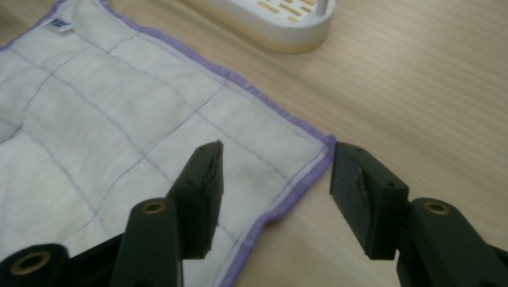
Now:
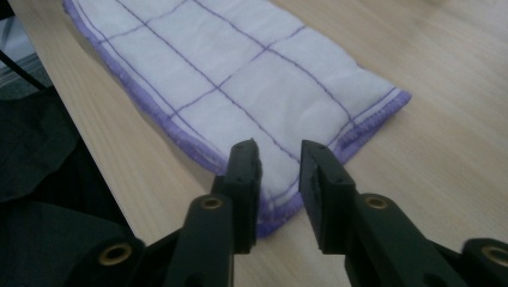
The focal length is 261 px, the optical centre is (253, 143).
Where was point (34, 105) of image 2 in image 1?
out of view
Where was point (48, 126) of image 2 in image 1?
out of view
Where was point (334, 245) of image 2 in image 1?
on the gripper
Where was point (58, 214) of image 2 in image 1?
out of view
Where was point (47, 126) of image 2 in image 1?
out of view
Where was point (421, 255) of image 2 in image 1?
on the gripper
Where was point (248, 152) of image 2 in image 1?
on the gripper
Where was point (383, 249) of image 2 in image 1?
on the gripper
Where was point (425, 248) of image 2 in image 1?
on the gripper
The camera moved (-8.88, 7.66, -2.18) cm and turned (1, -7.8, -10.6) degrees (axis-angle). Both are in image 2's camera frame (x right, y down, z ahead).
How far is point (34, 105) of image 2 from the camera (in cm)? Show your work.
Match in image 1: out of view, so can't triangulate
Depth by eye ~ 29.8 cm
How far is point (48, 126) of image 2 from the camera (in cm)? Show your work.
Match in image 1: out of view, so can't triangulate
Depth by eye ~ 28.0 cm
